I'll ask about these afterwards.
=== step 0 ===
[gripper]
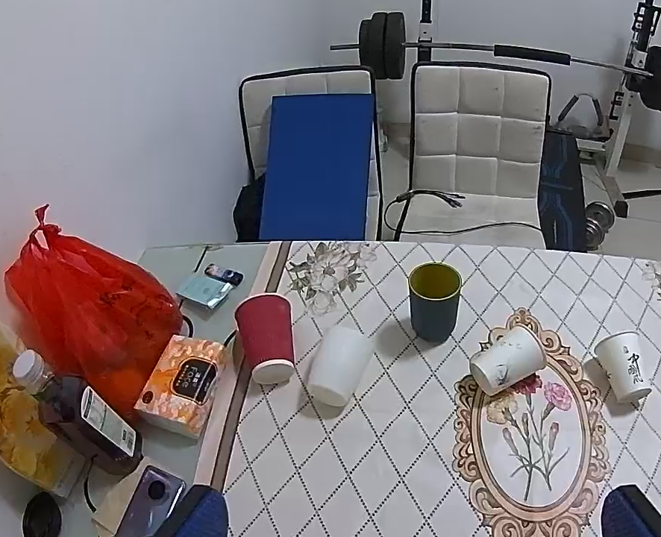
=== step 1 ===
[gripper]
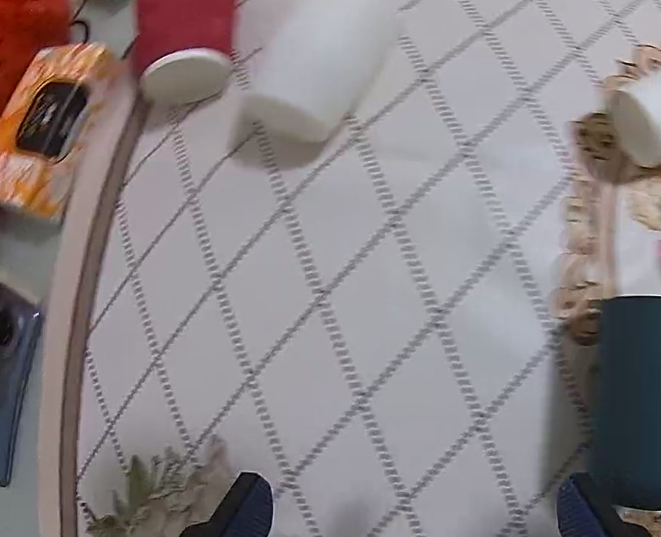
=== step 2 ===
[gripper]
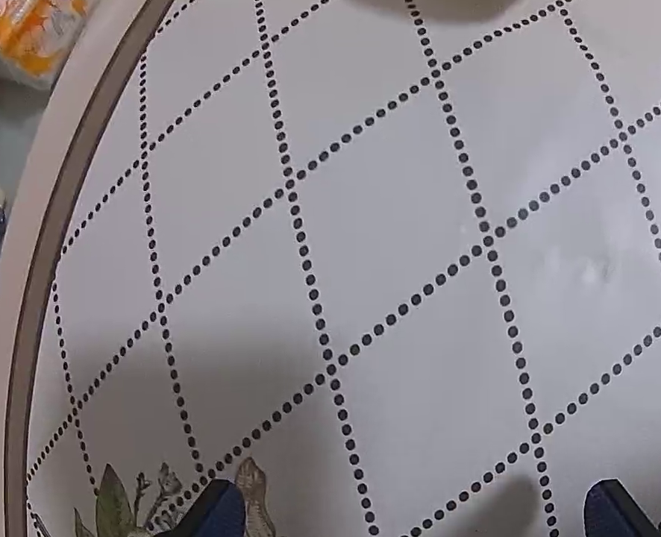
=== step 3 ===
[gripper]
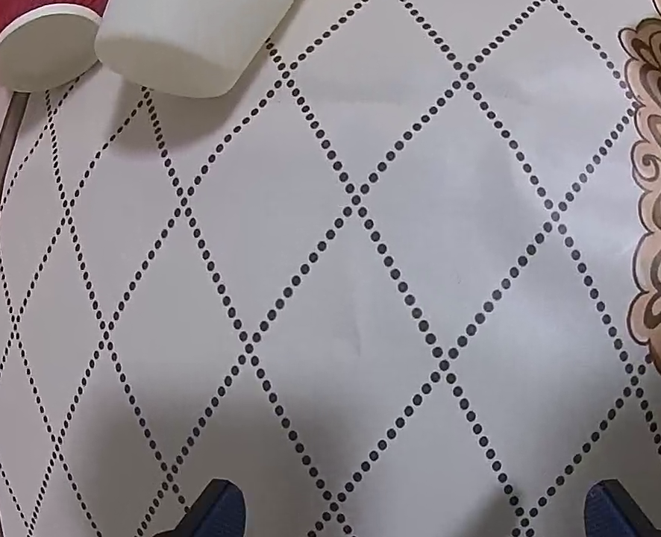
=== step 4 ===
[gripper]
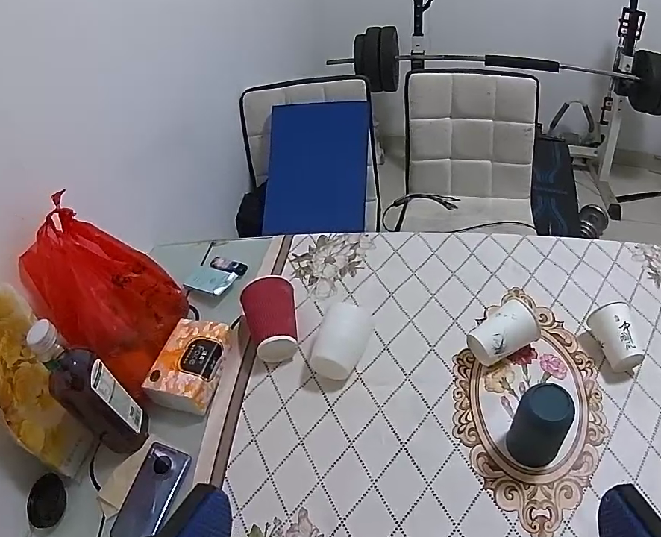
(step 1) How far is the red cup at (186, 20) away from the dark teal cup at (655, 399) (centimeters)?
34.5 centimetres.
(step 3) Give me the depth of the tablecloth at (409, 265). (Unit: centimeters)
15.0 centimetres.
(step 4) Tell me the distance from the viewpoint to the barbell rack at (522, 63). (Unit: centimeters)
178.3 centimetres.
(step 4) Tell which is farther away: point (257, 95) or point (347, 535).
Point (257, 95).
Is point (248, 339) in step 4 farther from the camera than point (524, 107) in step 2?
Yes.
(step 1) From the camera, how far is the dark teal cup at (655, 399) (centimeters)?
16.3 centimetres.
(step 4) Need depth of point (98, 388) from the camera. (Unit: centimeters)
52.5 centimetres.
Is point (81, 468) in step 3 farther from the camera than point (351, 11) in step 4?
No.
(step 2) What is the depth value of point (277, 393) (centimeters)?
14.3 centimetres.
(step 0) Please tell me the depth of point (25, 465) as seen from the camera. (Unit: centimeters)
48.2 centimetres.
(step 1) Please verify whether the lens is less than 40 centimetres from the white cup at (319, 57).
Yes.
